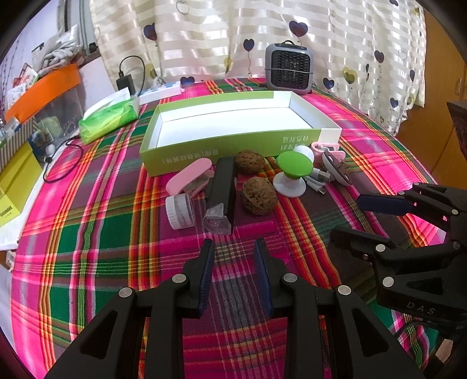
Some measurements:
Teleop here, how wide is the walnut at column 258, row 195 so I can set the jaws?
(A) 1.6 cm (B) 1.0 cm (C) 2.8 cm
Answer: C
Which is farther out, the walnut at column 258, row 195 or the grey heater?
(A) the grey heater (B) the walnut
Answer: A
